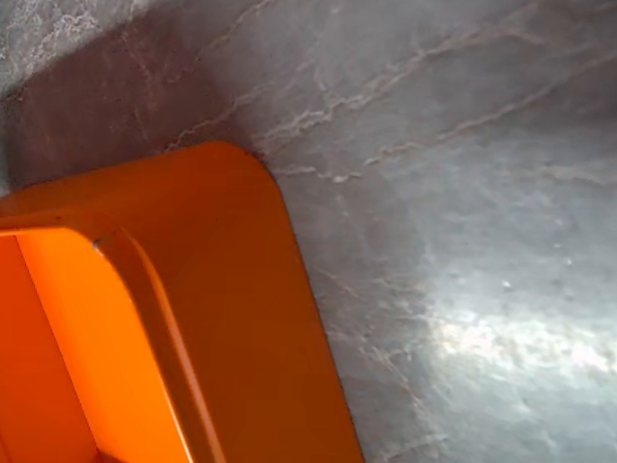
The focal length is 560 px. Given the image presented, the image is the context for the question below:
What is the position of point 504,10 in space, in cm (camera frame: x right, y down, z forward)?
(3.7, -4.1, 12.2)

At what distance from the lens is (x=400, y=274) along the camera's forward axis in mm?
160

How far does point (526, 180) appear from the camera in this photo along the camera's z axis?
0.440 feet

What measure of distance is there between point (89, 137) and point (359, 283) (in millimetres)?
121

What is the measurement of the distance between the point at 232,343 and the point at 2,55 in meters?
0.172

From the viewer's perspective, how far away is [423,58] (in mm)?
134

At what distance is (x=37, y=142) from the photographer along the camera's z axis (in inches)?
9.33

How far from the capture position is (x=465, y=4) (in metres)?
0.125

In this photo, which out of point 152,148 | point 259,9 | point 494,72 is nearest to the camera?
point 494,72

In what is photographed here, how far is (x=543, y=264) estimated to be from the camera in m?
0.140

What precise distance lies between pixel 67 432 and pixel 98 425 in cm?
1.8

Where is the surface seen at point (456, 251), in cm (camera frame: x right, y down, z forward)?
(3.3, 0.4, 15.0)

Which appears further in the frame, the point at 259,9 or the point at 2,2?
the point at 2,2

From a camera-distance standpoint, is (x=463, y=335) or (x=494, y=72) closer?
(x=494, y=72)

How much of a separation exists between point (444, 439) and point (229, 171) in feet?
0.301

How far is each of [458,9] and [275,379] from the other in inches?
3.82

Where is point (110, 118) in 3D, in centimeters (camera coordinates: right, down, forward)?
(-7.5, -4.0, 20.1)

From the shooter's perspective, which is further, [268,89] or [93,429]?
[93,429]

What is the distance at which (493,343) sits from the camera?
0.154 metres

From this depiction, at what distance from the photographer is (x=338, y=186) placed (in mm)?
159

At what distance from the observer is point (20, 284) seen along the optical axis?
27.5 cm

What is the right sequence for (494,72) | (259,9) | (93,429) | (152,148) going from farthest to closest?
(93,429), (152,148), (259,9), (494,72)

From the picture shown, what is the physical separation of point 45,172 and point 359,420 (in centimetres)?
16.6
